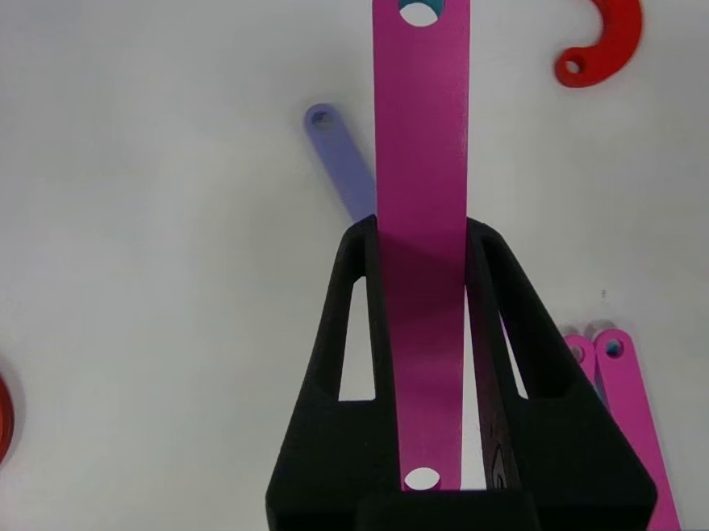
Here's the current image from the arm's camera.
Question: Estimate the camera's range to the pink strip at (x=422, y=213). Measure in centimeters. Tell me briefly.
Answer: The depth of the pink strip at (x=422, y=213) is 11.3cm.

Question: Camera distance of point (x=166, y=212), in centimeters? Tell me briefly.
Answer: The depth of point (x=166, y=212) is 24.7cm.

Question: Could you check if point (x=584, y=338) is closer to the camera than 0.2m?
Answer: Nope.

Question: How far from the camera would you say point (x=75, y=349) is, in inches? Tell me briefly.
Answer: The camera sees point (x=75, y=349) at a depth of 9.6in.

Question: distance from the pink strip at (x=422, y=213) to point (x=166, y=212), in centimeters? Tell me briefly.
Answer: The distance from the pink strip at (x=422, y=213) to point (x=166, y=212) is 16.9cm.

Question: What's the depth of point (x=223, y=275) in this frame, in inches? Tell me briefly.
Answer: Point (x=223, y=275) sits 9.7in from the camera.

